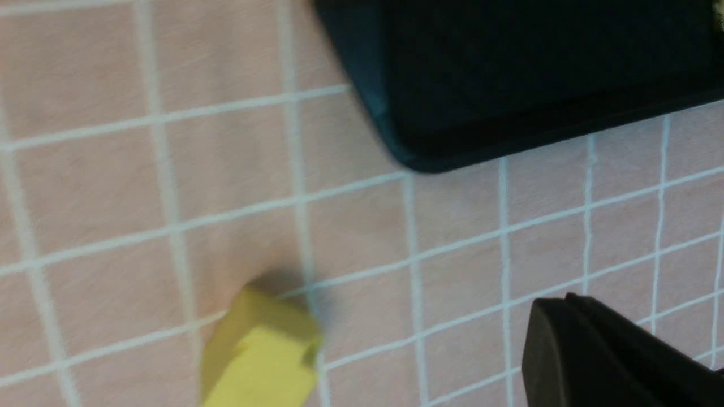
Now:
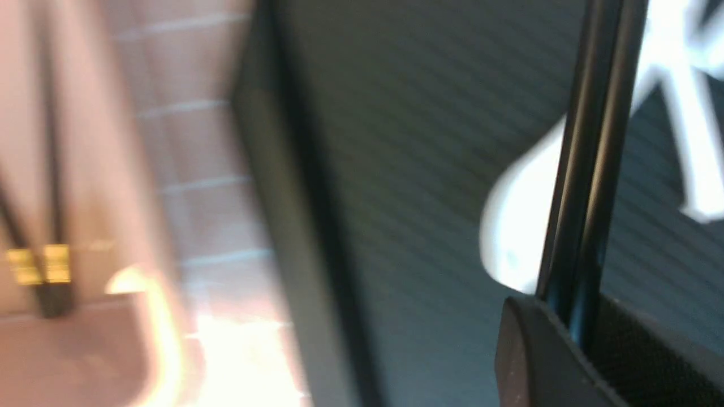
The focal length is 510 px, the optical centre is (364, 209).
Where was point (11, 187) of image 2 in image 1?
out of view
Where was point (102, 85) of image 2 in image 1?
out of view
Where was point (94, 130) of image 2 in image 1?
out of view
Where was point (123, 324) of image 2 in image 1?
out of view
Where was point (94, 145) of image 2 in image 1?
out of view
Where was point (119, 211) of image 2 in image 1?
out of view
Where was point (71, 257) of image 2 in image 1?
out of view
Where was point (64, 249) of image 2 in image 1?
out of view
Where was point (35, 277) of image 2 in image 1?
out of view
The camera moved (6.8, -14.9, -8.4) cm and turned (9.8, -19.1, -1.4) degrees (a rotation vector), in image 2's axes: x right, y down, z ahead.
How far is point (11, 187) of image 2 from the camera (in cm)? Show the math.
In image 1: out of view, so can't triangulate
Estimated depth ~ 27.1 cm
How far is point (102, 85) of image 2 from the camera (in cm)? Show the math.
In image 1: out of view, so can't triangulate
Estimated depth ~ 26.7 cm
